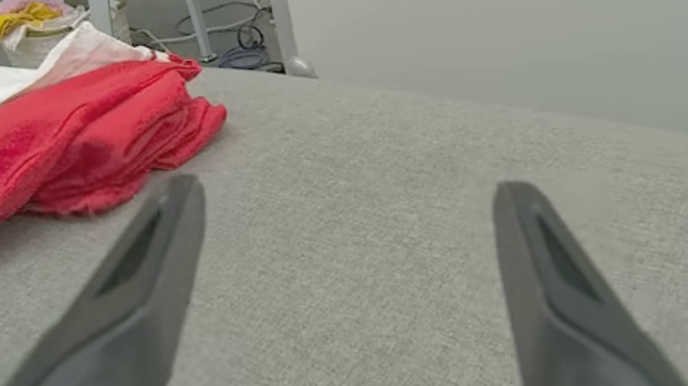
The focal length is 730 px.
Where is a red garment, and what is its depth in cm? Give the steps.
Location: (57, 155)
Edge pixels: (1, 104), (60, 212)
Size in pixels = √((60 − 1)² + (212 − 104)²) = 123 px
Real size ≈ 6.8 cm
Distance from the camera = focal length × real size / size in pixels = 730 × 6.8 / 123 = 40.4 cm
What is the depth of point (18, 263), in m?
0.379
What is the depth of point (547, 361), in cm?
8.3
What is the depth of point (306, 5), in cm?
84.7
